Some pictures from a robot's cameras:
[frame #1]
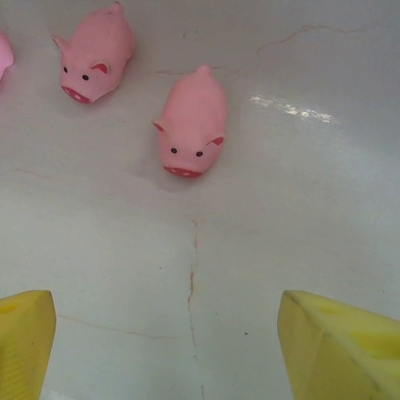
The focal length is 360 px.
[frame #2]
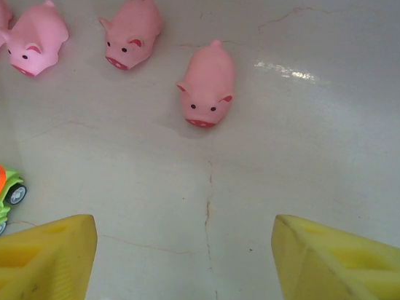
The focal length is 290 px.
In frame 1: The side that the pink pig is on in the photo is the left.
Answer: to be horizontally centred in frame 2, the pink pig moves right.
